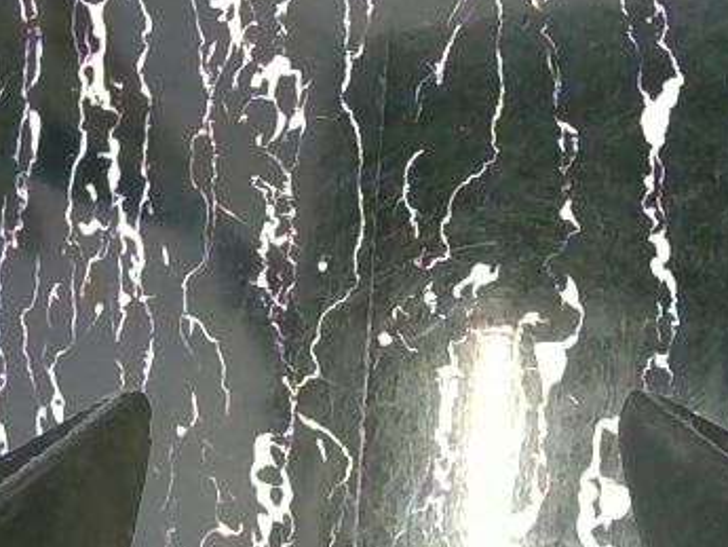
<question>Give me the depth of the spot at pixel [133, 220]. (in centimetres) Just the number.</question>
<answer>46.9</answer>
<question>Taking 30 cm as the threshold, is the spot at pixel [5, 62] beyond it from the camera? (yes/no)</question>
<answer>yes</answer>
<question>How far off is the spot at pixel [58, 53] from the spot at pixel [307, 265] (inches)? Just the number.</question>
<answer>8.8</answer>
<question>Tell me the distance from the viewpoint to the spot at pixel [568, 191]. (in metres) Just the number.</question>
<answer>0.345</answer>
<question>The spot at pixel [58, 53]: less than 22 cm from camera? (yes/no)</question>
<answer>no</answer>
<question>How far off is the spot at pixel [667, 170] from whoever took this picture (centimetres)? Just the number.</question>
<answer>32.5</answer>
